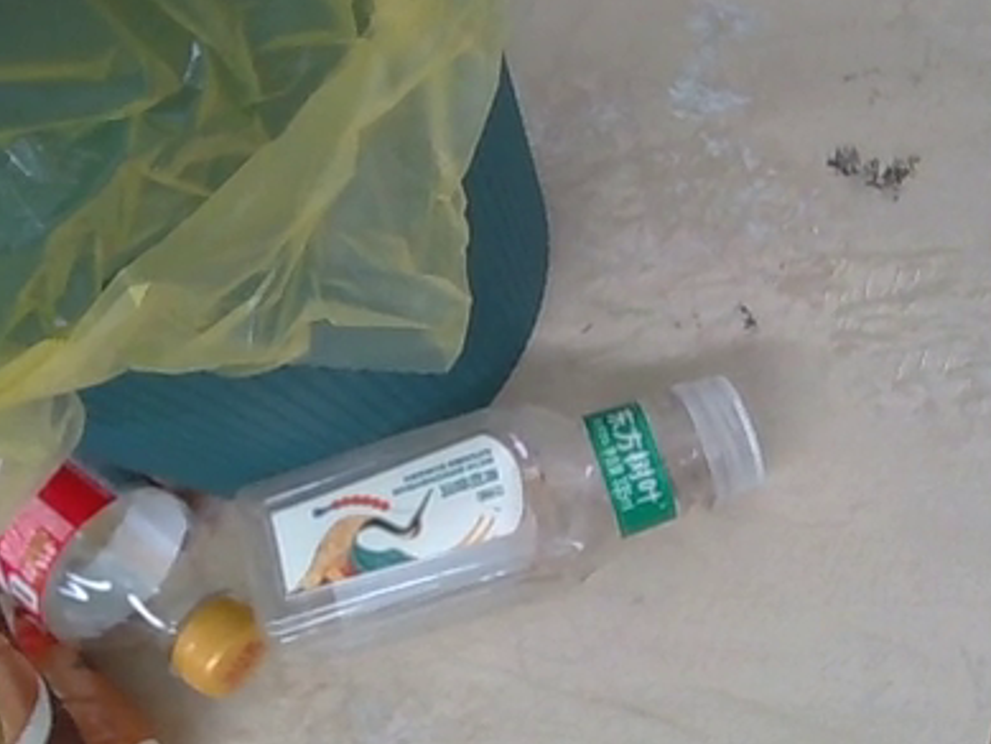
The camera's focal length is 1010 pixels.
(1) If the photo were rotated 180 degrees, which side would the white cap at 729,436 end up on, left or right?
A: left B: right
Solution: A
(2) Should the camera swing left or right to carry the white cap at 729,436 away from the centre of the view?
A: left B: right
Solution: A
